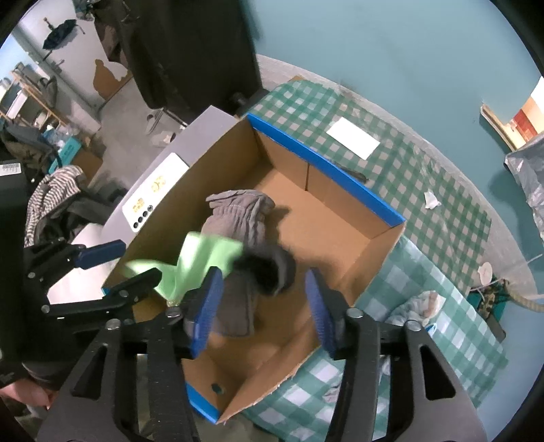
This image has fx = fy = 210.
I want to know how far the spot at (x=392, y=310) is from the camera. around 0.251m
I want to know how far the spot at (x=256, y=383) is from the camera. around 0.196m
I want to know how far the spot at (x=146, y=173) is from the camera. around 0.376m
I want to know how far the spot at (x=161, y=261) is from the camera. around 0.296m
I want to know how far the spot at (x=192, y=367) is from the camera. around 0.221m
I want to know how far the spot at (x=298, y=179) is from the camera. around 0.299m
